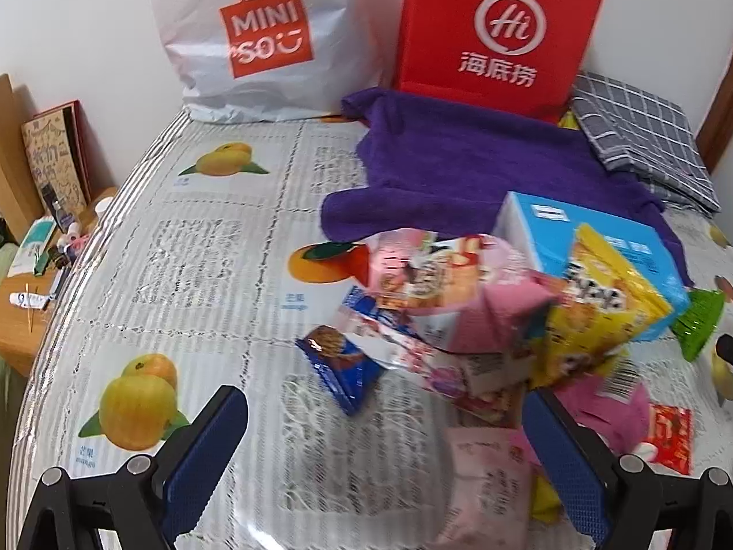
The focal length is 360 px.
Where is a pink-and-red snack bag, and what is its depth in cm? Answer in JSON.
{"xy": [467, 294], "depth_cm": 15.1}
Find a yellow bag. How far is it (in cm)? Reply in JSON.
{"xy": [611, 302], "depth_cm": 15.6}
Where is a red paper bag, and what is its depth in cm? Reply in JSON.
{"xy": [499, 11], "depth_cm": 28.4}
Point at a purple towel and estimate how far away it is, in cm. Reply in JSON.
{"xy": [441, 165], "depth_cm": 33.7}
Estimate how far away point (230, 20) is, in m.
0.258
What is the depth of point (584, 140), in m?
0.387
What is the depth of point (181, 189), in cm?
27.3
